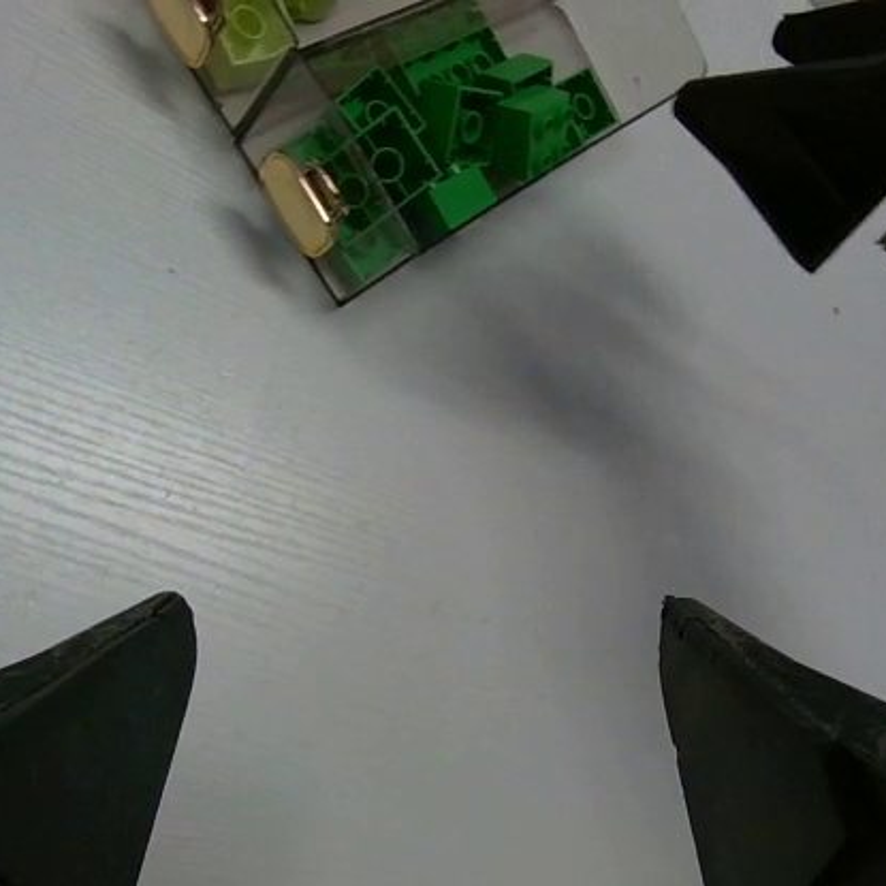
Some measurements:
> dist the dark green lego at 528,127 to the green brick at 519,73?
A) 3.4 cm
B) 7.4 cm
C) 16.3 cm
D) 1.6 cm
A
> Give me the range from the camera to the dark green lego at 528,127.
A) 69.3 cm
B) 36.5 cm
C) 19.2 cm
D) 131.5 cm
B
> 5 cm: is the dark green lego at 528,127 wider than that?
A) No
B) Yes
A
